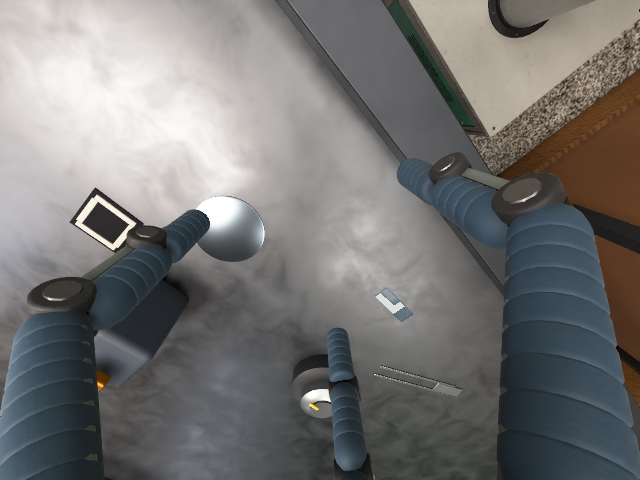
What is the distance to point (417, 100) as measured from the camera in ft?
0.830

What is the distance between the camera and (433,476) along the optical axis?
68.4 centimetres

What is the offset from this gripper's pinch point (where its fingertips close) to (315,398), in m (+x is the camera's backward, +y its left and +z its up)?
(-0.273, 0.004, -0.256)

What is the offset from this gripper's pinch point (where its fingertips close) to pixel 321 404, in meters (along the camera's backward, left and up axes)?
(-0.271, -0.006, -0.264)

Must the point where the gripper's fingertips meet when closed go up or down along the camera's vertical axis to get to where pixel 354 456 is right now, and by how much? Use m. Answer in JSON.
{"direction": "down", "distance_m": 0.094}

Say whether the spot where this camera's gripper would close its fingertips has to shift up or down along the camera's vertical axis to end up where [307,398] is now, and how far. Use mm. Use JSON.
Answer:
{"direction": "down", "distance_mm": 257}

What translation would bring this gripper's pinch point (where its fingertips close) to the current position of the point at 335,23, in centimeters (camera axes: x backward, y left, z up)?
(-5.9, -1.6, 19.2)

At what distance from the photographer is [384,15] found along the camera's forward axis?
0.224 metres

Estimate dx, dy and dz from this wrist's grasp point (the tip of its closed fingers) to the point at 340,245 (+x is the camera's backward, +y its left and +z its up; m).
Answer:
(-0.219, -0.033, -0.001)

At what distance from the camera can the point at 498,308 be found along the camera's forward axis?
1.461 feet

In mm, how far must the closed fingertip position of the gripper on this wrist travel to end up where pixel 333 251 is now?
225

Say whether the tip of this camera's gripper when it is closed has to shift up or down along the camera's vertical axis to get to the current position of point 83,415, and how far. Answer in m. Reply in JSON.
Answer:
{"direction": "down", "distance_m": 0.030}

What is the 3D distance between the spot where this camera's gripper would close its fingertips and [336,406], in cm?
8.8

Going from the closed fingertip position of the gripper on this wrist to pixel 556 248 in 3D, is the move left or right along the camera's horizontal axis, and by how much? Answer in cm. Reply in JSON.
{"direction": "right", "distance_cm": 5.1}

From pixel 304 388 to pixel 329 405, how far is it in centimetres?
4.9

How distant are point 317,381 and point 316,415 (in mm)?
57

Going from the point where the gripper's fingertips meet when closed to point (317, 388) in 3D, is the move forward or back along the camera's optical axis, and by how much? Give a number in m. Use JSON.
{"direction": "forward", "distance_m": 0.274}

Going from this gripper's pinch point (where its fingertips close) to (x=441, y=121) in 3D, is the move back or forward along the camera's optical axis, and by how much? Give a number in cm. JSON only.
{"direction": "forward", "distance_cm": 9.5}

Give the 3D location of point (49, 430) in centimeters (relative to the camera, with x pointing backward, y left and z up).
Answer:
(-5.1, 5.2, -3.7)

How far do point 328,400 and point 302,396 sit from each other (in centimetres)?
4.5
